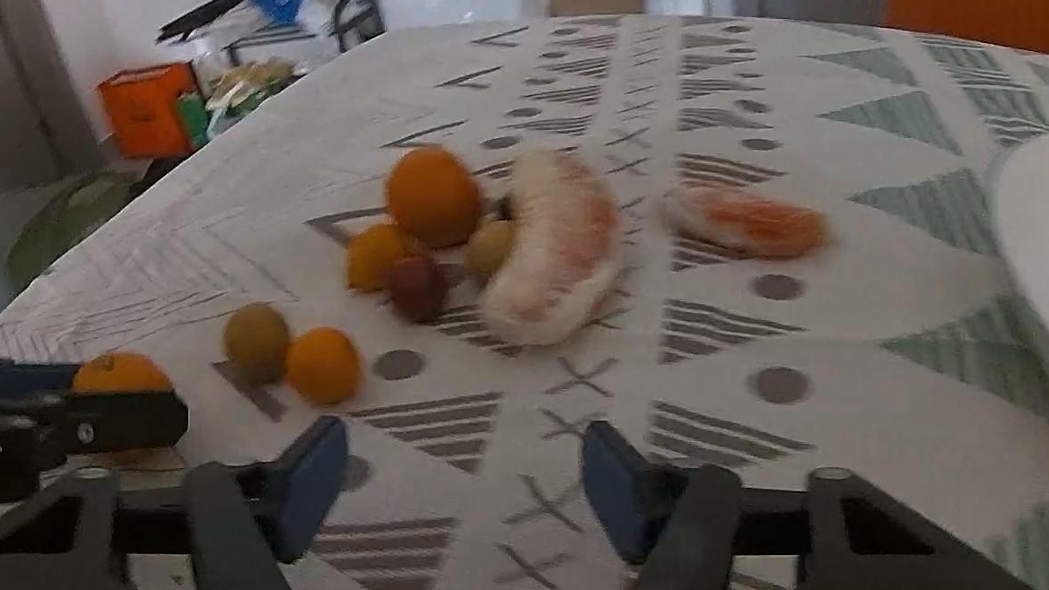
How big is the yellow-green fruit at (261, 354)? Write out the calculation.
True size ≈ 2.9 cm
Endpoints: (246, 304), (270, 383)
Apparent size = √((270 − 246)² + (383 − 304)²) = 83 px
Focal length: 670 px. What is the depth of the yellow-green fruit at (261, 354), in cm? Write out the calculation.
Distance = focal length × true size / apparent size = 670 × 2.9 / 83 = 23.4 cm
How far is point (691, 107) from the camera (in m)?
0.327
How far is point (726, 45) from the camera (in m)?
0.403
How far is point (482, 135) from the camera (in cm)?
34.1
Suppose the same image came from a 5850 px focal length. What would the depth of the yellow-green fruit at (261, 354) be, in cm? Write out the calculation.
Distance = focal length × true size / apparent size = 5850 × 2.9 / 83 = 204.4 cm
